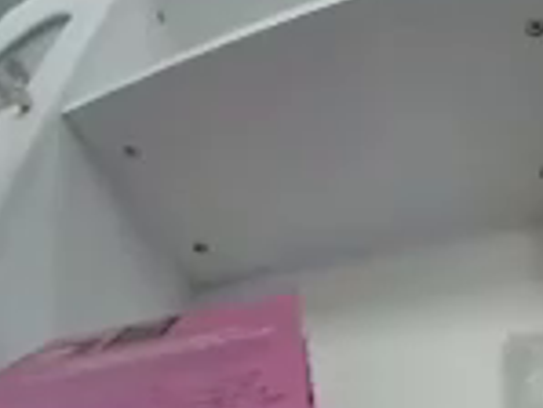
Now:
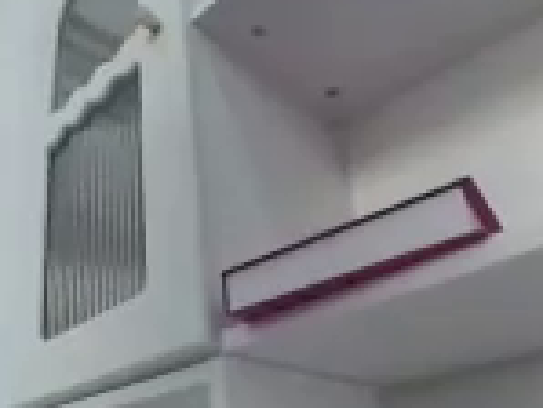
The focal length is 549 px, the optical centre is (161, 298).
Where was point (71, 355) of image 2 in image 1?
out of view
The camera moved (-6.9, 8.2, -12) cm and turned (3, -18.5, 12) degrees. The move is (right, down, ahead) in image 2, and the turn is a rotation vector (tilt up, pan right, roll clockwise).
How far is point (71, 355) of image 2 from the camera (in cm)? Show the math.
Same point in image 1: out of view, so can't triangulate
Depth ≈ 49.0 cm
